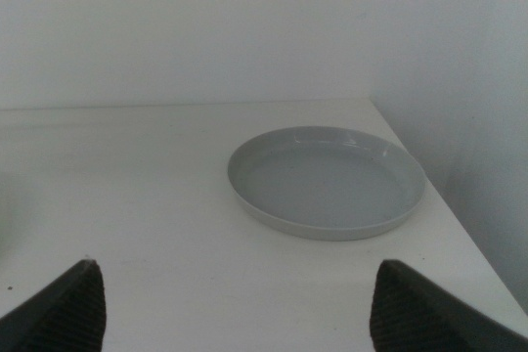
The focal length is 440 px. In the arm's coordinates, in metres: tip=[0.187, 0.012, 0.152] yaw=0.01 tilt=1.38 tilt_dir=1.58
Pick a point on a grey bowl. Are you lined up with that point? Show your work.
Grey bowl: pixel (325, 181)
Going straight down, the gripper lands: below the image
Error right in the image: about 0.101 m
Error up in the image: about 0.287 m
Image right, in the arm's axes = (cos(yaw), sin(yaw)) = (cos(0.01), sin(0.01)) = (1.000, 0.010)
Image up, in the arm's axes = (-sin(yaw), cos(yaw)) = (-0.010, 1.000)
Move = error right * image right + error up * image up = 0.101 * (1.000, 0.010) + 0.287 * (-0.010, 1.000) = (0.098, 0.288) m
Goal = tip + move = (0.187, 0.012) + (0.098, 0.288) = (0.285, 0.300) m
Distance to move = sqrt(0.098^2 + 0.288^2) = 0.304 m
Lined up (within 0.02 m)? 0.304 >= 0.02, so no
